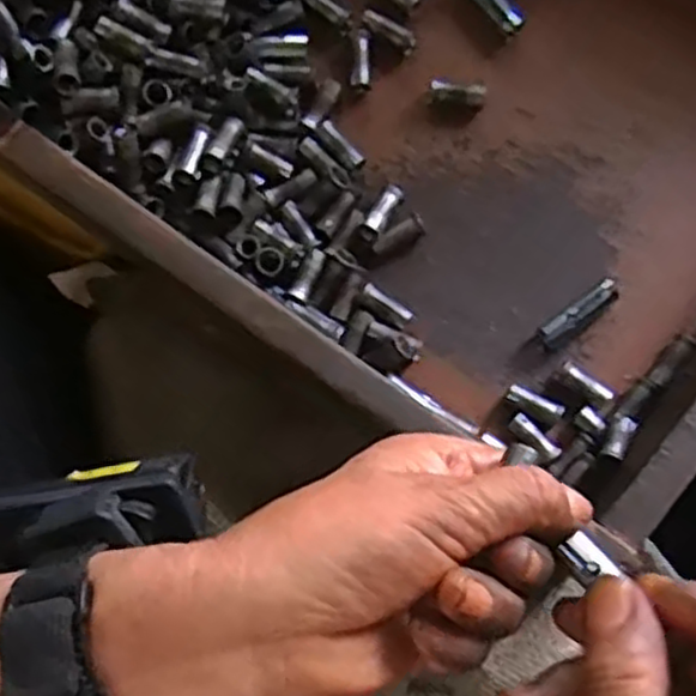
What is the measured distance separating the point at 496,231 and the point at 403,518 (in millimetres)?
211

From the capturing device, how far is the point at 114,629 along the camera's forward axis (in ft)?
0.759

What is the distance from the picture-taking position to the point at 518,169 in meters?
0.418

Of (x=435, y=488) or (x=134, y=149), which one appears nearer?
(x=435, y=488)

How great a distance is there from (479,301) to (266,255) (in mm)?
100

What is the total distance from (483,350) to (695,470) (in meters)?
0.109

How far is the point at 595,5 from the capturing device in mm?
418

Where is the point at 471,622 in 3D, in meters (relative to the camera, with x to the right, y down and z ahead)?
(0.034, 0.077, 0.236)

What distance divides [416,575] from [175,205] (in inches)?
8.66

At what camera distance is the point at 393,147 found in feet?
1.363

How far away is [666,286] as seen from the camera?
40.2 centimetres

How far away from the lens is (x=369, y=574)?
22.8 cm

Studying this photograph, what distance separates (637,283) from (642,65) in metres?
0.098

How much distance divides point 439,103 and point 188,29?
0.377 feet

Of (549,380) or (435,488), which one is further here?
(549,380)

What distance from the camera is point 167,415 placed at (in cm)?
40.8

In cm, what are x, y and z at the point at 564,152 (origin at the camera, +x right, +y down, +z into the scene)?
(9.9, -8.7, 41.8)

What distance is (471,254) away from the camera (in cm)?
41.2

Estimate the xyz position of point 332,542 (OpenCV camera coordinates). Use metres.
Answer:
(-0.004, 0.053, 0.230)

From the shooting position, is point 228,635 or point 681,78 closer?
point 228,635

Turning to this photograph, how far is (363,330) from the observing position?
1.291 ft
